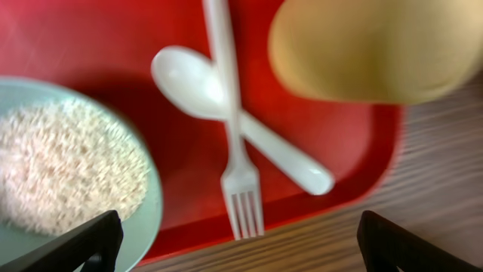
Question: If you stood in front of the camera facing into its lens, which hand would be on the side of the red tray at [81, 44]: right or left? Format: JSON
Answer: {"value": "right"}

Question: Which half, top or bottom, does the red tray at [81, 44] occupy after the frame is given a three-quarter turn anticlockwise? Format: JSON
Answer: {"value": "top"}

